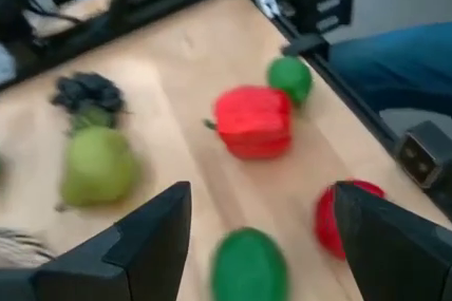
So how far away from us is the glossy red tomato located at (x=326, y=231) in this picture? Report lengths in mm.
It's about 276 mm away.
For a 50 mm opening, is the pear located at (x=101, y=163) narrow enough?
No.
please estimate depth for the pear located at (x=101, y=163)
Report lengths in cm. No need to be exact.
Close to 35 cm.
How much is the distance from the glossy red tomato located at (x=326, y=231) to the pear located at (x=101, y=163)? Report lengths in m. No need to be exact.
Just about 0.23 m.
